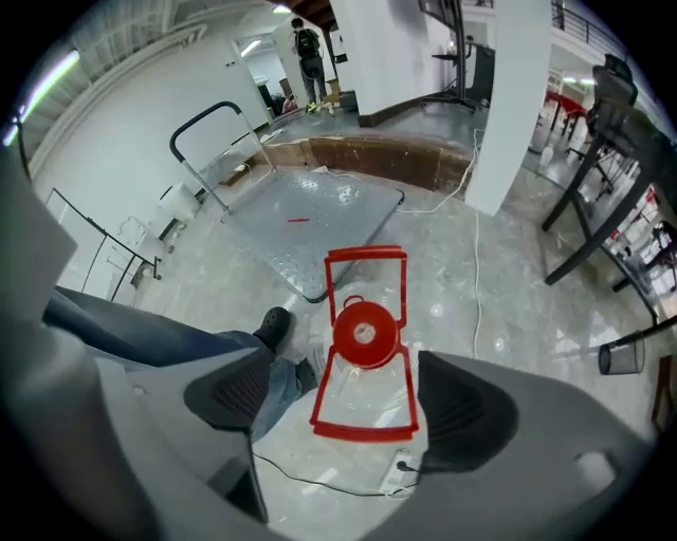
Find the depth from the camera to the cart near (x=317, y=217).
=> About 0.713 meters.
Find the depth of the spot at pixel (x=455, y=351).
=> About 0.491 meters.
